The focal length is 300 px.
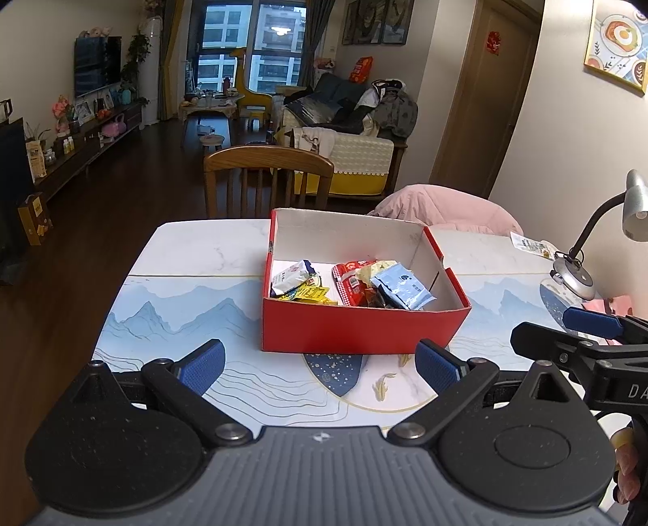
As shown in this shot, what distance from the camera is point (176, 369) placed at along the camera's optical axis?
0.295ft

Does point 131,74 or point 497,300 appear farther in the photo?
point 131,74

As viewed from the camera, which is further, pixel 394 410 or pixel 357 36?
pixel 357 36

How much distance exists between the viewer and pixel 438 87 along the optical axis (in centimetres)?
178.0

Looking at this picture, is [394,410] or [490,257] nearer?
[394,410]

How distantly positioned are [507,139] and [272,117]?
2907 millimetres

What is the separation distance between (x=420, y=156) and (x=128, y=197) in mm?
2335

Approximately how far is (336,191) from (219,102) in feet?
6.849

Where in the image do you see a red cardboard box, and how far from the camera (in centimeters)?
[356,332], 38.1 centimeters

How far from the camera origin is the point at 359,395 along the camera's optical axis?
37.4 centimetres

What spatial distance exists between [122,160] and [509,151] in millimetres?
3386

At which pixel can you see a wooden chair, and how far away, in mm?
[268,158], 975 mm

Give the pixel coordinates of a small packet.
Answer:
[532, 247]

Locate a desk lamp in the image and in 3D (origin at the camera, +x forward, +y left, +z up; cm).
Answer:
(575, 275), at (65.7, -75.0, -1.8)

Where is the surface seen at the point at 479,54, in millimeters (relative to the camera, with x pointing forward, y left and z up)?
(1633, -1213, 1647)

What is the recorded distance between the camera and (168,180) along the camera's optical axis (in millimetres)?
2337

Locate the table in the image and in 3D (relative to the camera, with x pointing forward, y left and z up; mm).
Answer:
[194, 300], at (453, 201, -48)

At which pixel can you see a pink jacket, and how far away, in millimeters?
(445,206), 894 millimeters

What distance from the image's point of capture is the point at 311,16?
130.90 inches

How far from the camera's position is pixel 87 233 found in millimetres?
1629

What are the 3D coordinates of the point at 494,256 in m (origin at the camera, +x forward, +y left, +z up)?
(0.703, -0.458, 0.034)

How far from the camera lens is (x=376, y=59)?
242.9 centimetres

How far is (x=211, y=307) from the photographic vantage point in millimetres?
450
